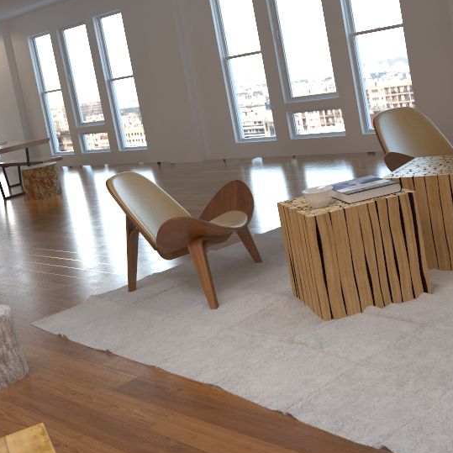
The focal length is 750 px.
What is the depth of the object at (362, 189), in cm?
373.0
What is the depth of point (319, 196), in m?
3.586
